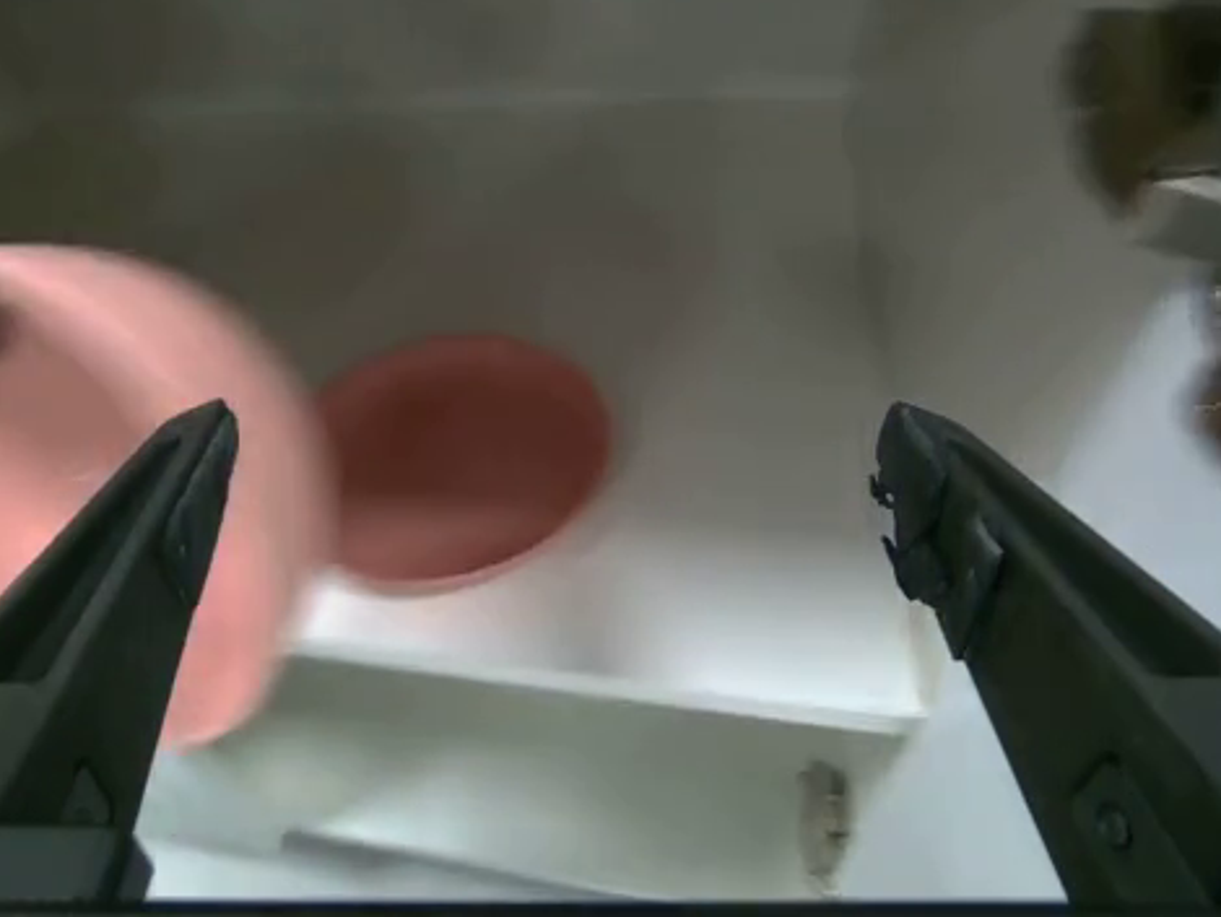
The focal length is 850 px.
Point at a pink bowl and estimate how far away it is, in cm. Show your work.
Position in the image: (466, 419)
Endpoints: (340, 474), (608, 446)
Apparent span = sqrt((608 - 340)^2 + (474 - 446)^2) = 269 px
True span: about 13.1 cm
Distance from the camera = focal length * true span / apparent span = 850 * 13.1 / 269 = 41.4 cm
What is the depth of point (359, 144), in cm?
63.1
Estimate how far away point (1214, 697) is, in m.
0.069
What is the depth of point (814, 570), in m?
0.356
